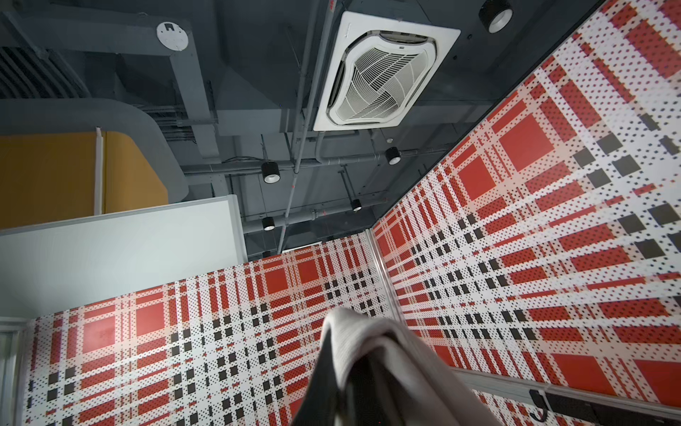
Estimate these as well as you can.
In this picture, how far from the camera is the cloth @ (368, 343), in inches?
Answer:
Roughly 3.0 in
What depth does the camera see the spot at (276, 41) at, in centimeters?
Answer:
Roughly 213.8 cm
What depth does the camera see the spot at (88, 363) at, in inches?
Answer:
Roughly 24.4 in
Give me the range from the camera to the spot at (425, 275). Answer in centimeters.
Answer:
Roughly 74.0 cm
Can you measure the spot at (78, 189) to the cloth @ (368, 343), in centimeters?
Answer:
Roughly 180.7 cm
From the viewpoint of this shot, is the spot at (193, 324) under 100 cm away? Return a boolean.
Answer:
True
